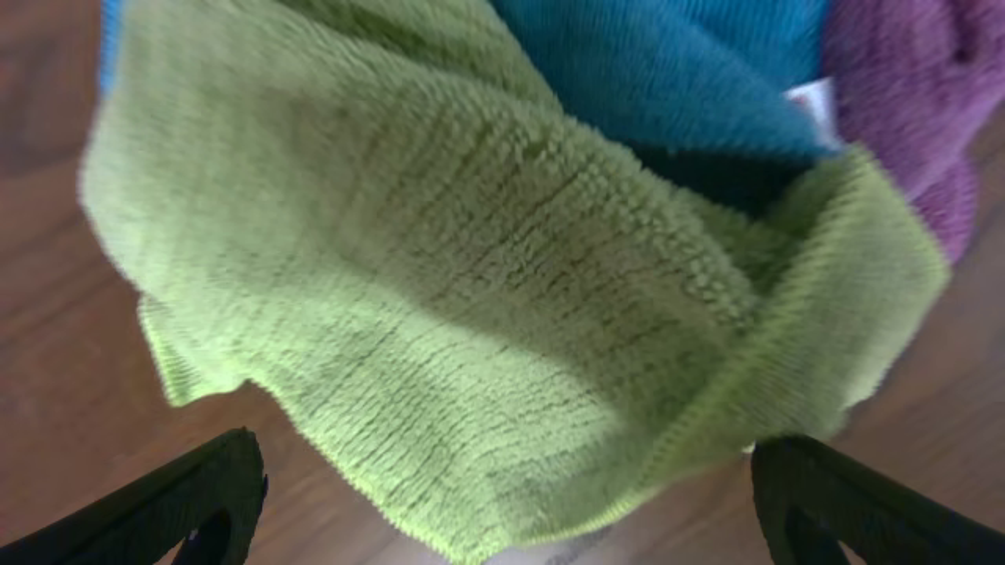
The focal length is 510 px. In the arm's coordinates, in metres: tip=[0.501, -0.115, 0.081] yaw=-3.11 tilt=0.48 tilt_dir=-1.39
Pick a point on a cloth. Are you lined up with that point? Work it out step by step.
Cloth: pixel (913, 49)
Spot straight below the gripper: (516, 392)
Offset right in the image ≈ 0.079 m
Offset up in the image ≈ 0.080 m
Image right, in the arm's axes = (cos(yaw), sin(yaw)) = (cos(-3.11), sin(-3.11)) = (-1.000, -0.032)
Image up, in the arm's axes = (-sin(yaw), cos(yaw)) = (0.032, -1.000)
Move = offset right · image right + offset up · image up = 0.079 · (-1.000, -0.032) + 0.080 · (0.032, -1.000) = (-0.076, -0.083) m
New position = tip + move = (0.501, -0.115) + (-0.076, -0.083) = (0.425, -0.198) m
Distance to move = √((-0.076)² + (-0.083)²) = 0.113 m
Lined up (within 0.02 m)? 0.113 ≥ 0.02, so no
